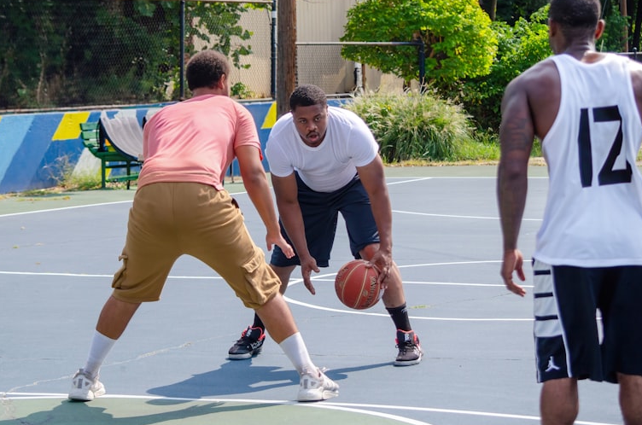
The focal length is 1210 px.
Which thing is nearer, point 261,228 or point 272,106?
point 261,228

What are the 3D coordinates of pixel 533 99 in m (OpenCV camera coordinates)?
(0.79, -0.42, 4.56)

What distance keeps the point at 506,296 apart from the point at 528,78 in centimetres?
545

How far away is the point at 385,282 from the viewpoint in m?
7.46

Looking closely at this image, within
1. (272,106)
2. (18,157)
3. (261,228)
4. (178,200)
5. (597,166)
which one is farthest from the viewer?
(272,106)

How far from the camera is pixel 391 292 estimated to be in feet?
24.7

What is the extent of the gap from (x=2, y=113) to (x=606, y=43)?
31.4 meters

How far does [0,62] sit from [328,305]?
38.2 feet

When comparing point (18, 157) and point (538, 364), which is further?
point (18, 157)

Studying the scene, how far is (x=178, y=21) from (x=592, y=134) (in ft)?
60.6

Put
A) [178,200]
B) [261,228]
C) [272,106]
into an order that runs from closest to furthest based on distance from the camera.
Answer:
[178,200] → [261,228] → [272,106]

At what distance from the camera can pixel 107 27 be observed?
69.3ft

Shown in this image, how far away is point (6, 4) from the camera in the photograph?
767 inches

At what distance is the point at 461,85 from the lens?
93.2 feet

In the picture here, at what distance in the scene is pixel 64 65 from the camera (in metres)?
20.3

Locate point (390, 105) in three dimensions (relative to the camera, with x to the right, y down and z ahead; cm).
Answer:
(142, -219, 2483)

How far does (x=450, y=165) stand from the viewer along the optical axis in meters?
24.2

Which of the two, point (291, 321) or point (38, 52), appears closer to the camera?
point (291, 321)

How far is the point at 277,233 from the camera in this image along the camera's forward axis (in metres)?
6.76

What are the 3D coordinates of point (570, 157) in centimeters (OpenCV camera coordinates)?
(93, -20, 453)

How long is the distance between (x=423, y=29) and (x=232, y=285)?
21557 millimetres

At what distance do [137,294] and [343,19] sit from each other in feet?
96.3

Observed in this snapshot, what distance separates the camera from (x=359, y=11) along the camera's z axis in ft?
94.2
